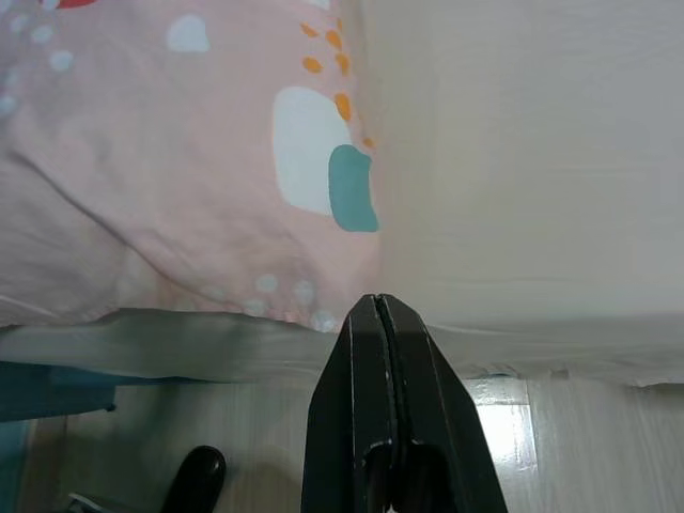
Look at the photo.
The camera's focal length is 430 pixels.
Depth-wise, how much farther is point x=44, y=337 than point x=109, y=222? Roughly 96 millimetres.
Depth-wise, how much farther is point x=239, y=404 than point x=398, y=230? Roughly 442 millimetres.
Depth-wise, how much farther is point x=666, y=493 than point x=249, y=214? Roughly 444 millimetres.
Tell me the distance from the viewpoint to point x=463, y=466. Roughly 65 millimetres.
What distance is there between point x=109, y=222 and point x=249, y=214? About 69 millimetres.
